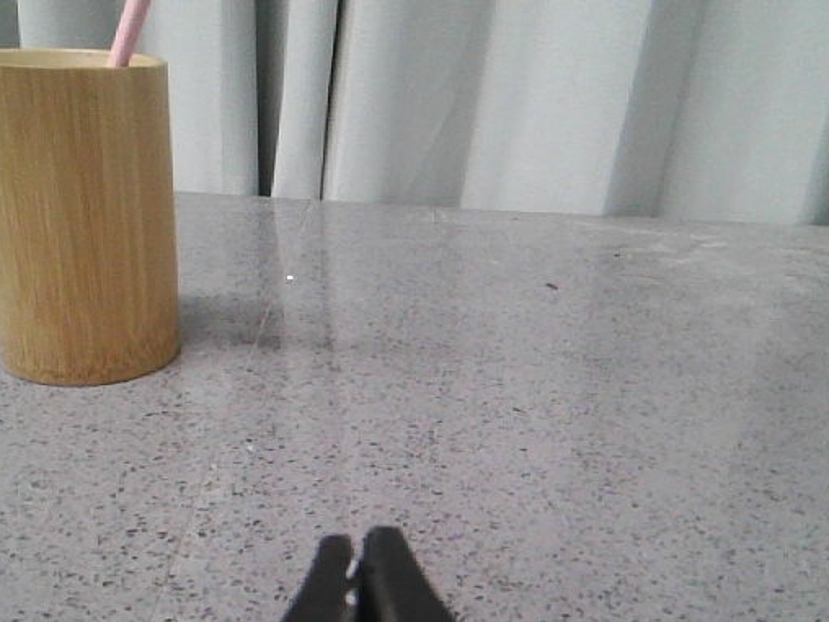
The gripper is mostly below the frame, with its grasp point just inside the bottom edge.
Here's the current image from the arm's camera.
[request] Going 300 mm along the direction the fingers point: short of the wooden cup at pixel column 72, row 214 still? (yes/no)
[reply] No
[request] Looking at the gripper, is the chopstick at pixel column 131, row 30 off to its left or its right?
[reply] Left
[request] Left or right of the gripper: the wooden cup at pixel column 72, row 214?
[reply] Left
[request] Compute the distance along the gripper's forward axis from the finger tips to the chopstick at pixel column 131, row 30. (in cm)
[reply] 22.2 cm
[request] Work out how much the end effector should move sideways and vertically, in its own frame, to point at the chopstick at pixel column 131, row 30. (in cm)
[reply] Left by 8.8 cm / up by 8.4 cm
